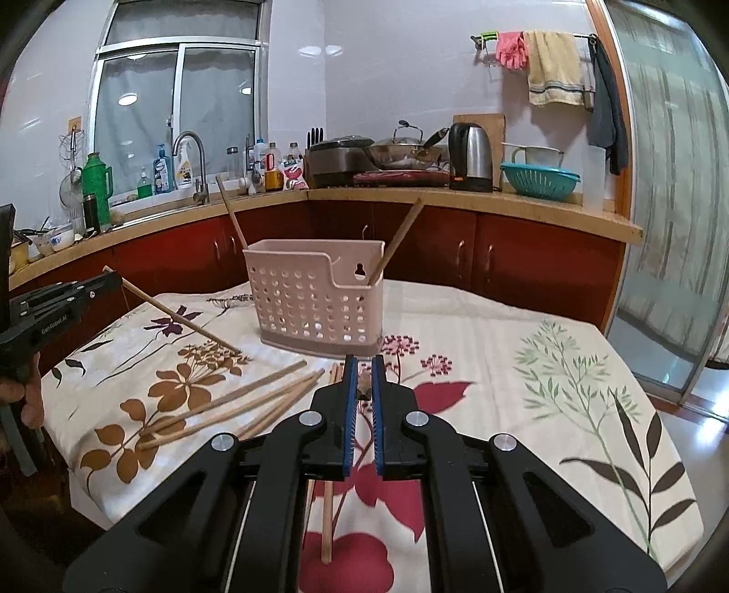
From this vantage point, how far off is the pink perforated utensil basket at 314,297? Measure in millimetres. 346
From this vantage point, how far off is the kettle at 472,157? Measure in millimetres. 741
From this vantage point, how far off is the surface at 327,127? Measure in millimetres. 1655
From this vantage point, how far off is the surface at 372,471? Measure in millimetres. 212
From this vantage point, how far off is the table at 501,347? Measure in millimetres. 373
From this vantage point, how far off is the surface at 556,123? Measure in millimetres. 772
